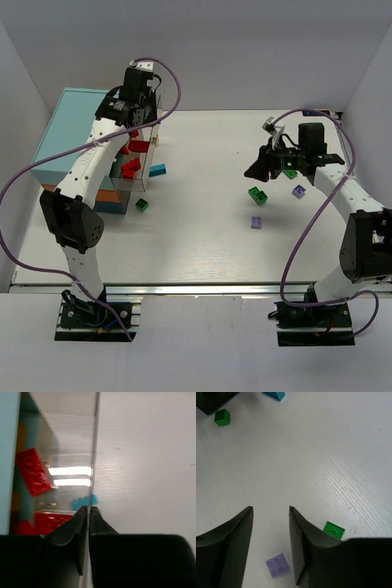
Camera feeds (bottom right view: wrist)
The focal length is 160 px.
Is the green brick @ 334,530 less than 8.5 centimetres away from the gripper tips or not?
no
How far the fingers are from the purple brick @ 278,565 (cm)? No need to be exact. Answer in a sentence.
Right now, the purple brick @ 278,565 is 17 centimetres from the gripper tips.
